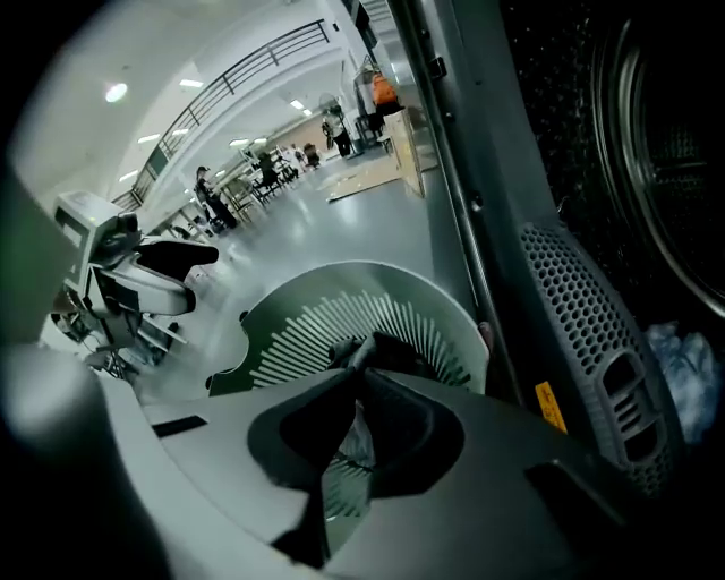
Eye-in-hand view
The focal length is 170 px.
range to pixel (465, 276) (centimetres):
16.7
range to the pale green slatted basket at (297, 308) (centimetres):
30.5
range to pixel (204, 324) (centimetres):
96.7
range to pixel (386, 159) (centimetres):
189.3
